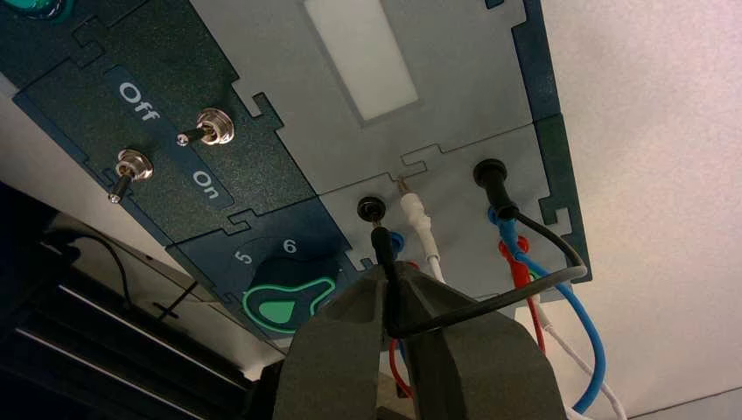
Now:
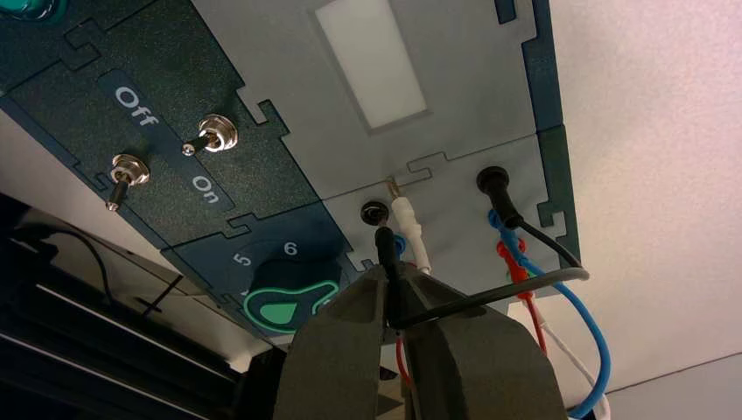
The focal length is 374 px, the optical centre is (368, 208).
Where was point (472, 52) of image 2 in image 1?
[461, 39]
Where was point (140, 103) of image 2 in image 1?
[142, 98]
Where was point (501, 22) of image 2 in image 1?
[489, 7]
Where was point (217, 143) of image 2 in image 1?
[213, 137]
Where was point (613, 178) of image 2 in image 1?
[629, 181]
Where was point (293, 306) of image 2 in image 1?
[291, 304]
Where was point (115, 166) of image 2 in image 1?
[120, 161]
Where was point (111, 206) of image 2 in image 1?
[113, 198]
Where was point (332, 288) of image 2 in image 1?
[329, 285]
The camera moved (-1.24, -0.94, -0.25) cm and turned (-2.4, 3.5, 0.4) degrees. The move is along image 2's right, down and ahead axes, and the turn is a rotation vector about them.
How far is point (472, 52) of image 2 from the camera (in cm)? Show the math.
Same point in image 1: (461, 39)
Lens distortion: small
With the camera's turn undone = (461, 39) rotated by (2.4, -3.5, -0.4) degrees = (437, 22)
Disparity in x = 437 - 472 = -35 px
Pixels from centre = 437 - 368 = 69 px
Depth = (focal length * move right - pixels from centre * move ahead) / disparity = (374 * (-1.24) - 69 * (-0.25)) / (-35) = (-463.76 - (-17.25)) / (-35) = -446.51 / (-35) = 12.8 cm
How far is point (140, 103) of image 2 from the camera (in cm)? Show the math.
Same point in image 1: (142, 98)
Lens distortion: small
With the camera's turn undone = (142, 98) rotated by (2.4, -3.5, -0.4) degrees = (105, 78)
Disparity in x = 105 - 140 = -35 px
Pixels from centre = 105 - 368 = -263 px
Depth = (focal length * move right - pixels from centre * move ahead) / disparity = (374 * (-1.24) - (-263) * (-0.25)) / (-35) = (-463.76 - 65.75) / (-35) = -529.51 / (-35) = 15.1 cm
